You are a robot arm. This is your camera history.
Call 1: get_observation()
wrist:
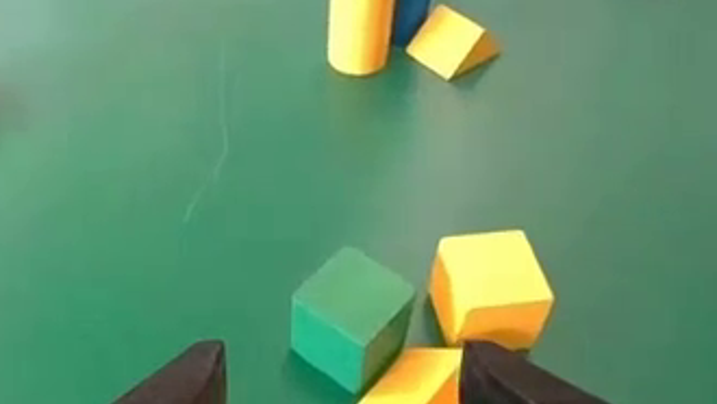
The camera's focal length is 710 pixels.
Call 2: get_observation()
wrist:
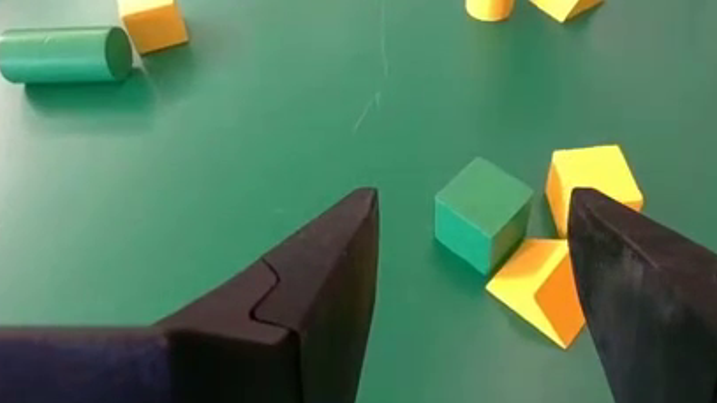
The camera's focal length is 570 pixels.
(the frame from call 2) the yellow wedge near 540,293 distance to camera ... 215 mm
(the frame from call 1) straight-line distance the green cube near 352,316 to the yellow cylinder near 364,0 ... 168 mm
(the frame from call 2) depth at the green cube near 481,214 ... 225 mm
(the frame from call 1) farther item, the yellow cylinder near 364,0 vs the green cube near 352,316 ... the yellow cylinder
